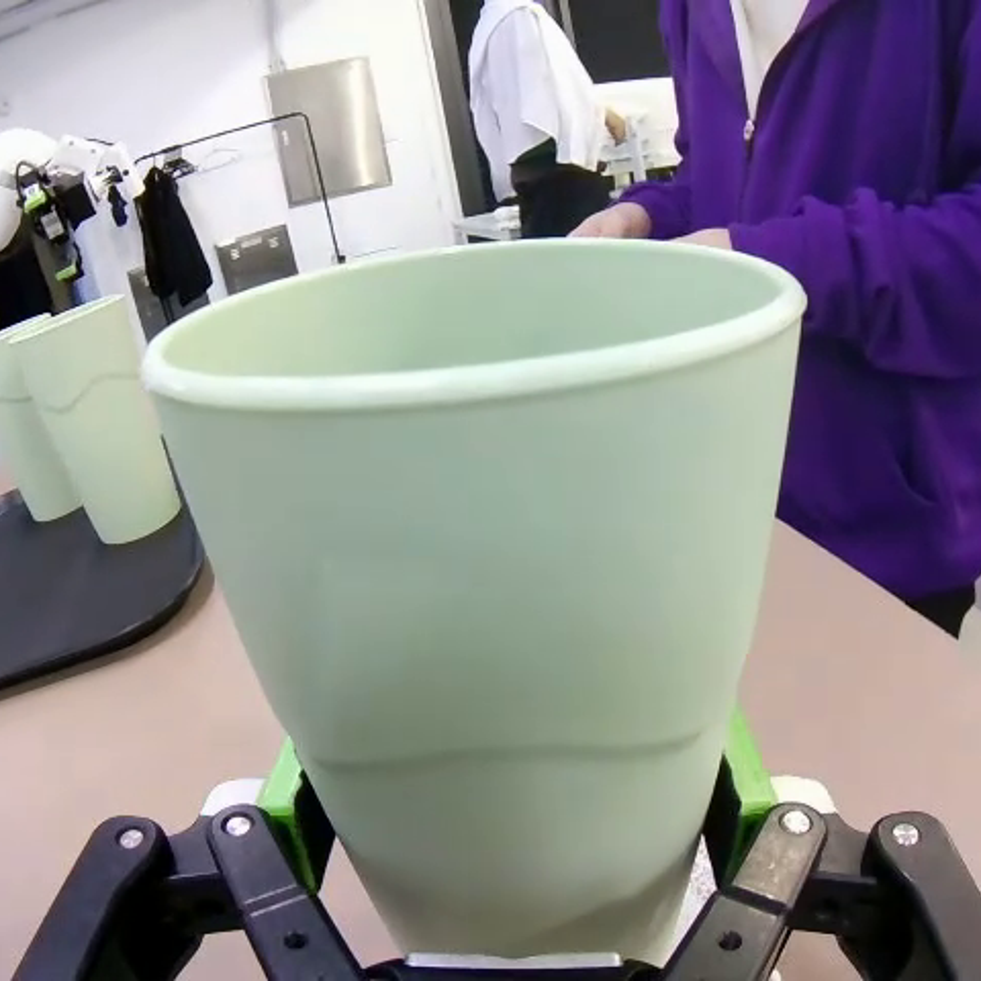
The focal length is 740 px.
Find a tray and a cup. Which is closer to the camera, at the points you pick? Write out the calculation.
Tray: pixel (21, 601), depth ~ 41.6 cm
Cup: pixel (481, 471), depth ~ 6.0 cm
Comparison: 6.0 < 41.6
Answer: cup
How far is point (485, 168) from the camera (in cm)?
408.6
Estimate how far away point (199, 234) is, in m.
3.608
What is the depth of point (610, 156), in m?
2.656
